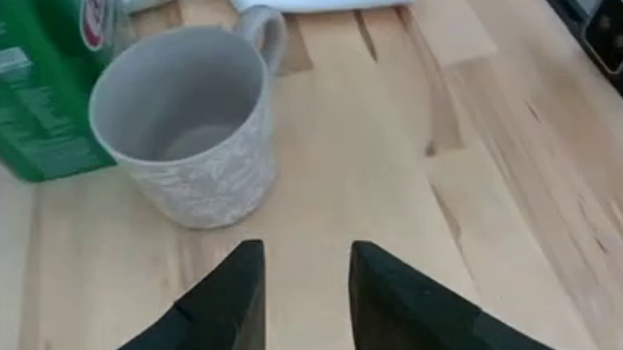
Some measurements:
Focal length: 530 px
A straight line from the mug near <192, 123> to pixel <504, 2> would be twenty-six centimetres long.
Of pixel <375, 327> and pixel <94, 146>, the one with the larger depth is pixel <94, 146>.
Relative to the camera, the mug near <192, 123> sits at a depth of thirty-eight centimetres.
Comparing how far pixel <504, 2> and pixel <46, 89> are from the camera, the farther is pixel <504, 2>.
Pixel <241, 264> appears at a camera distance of nine centimetres.
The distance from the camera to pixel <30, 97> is thirty centimetres.
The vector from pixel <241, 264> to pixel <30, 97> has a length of twenty-seven centimetres.
